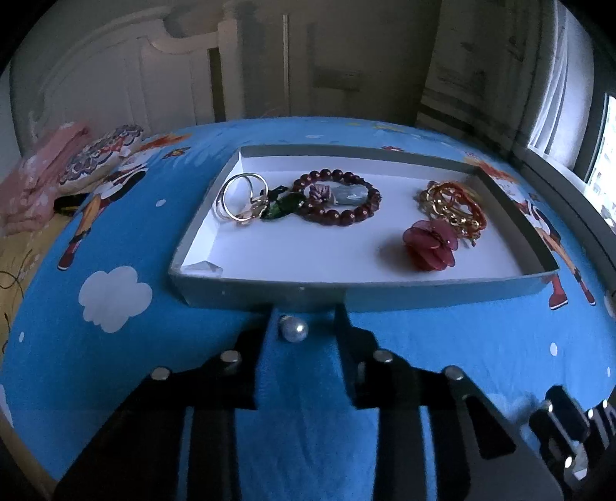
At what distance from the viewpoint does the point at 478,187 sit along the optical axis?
0.23 metres

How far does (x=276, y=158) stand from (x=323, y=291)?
6.89 inches

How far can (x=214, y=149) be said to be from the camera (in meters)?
0.30

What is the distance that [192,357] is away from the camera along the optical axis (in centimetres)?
11.3

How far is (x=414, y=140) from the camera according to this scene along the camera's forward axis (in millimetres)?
366

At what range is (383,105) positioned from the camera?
0.78 metres

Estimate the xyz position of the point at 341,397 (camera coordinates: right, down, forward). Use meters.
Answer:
(0.017, 0.072, 0.102)

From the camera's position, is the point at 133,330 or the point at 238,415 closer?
the point at 238,415

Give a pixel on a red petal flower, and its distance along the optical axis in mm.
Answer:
(429, 243), 144 mm

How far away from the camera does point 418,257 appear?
14.6 centimetres

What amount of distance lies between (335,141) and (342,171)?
0.12 m

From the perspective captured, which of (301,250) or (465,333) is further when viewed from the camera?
(301,250)

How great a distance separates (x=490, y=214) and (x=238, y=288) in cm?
26.4

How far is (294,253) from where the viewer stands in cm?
16.6

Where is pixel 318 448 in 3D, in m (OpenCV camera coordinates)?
(0.005, 0.091, 0.083)

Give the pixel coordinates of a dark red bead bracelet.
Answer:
(339, 197)

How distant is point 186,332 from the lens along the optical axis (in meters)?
0.12

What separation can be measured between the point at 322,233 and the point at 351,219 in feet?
0.08
